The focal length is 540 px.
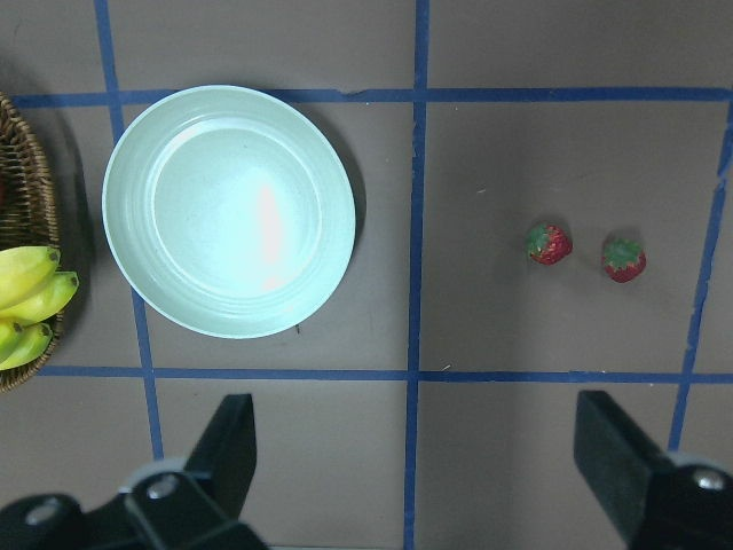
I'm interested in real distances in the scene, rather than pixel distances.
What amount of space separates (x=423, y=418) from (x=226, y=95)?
31.8cm

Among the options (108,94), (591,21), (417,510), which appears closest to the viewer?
(591,21)

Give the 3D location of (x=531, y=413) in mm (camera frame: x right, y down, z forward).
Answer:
(140, 126, 481)

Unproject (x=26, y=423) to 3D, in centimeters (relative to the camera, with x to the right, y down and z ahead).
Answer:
(-33.0, 14.2, 50.3)

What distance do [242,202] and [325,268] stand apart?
0.282 ft

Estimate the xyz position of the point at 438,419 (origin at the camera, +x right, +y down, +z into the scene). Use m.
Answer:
(0.056, 0.133, 0.487)

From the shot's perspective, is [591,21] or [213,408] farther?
[213,408]

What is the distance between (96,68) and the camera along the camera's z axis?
413 mm

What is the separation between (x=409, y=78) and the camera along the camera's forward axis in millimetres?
407

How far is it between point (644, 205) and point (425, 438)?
274mm

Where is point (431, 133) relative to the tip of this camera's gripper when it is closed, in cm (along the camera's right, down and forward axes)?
(3.1, -14.7, 25.8)

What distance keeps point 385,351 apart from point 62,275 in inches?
10.22

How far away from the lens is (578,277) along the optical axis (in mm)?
445

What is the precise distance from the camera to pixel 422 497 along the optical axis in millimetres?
511

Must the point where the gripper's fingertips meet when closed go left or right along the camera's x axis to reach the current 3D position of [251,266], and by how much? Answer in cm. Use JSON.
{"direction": "left", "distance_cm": 11.5}

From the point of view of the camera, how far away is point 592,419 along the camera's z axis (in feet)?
0.434

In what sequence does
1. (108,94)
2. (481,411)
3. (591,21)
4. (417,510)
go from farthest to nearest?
(417,510) → (481,411) → (108,94) → (591,21)

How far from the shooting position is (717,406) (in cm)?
47.3

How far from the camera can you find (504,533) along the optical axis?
52.0cm

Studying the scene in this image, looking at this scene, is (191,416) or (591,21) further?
(191,416)

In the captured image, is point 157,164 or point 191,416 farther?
point 191,416

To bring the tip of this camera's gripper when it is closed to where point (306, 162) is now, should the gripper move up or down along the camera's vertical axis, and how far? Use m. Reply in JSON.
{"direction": "up", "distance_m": 0.125}

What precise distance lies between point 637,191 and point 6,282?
0.466 meters

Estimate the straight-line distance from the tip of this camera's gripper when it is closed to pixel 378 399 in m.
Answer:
0.332

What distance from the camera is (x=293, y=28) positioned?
400mm

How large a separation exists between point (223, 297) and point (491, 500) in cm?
31.4

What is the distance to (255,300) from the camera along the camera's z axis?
450 mm
